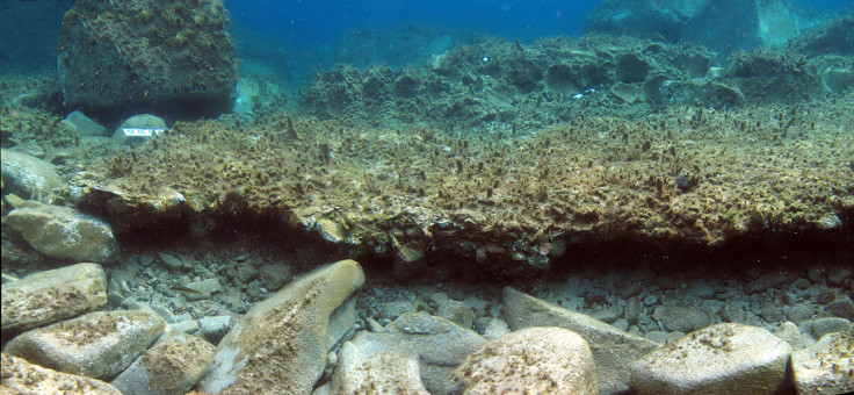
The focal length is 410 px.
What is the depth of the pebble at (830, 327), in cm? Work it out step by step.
Edge pixels: (812, 331), (853, 322)
Real size ≈ 37.5 cm
Size in the image = √((853 - 812)² + (331 - 322)²) = 42 px
Depth = focal length · real size / size in the image = 410 · 37.5 / 42 = 366.1 cm
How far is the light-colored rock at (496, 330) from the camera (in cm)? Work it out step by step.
Edge pixels: (484, 330), (510, 330)
Real size ≈ 26.1 cm
Size in the image = 510 - 484 = 26 px
Depth = focal length · real size / size in the image = 410 · 26.1 / 26 = 411.6 cm
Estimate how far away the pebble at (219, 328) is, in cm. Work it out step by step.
Edge pixels: (198, 322), (235, 322)
Real size ≈ 35.1 cm
Size in the image = 235 - 198 = 37 px
Depth = focal length · real size / size in the image = 410 · 35.1 / 37 = 388.9 cm
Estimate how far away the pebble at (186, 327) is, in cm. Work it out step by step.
Edge pixels: (170, 326), (199, 326)
Real size ≈ 27.6 cm
Size in the image = 199 - 170 = 29 px
Depth = focal length · real size / size in the image = 410 · 27.6 / 29 = 390.2 cm
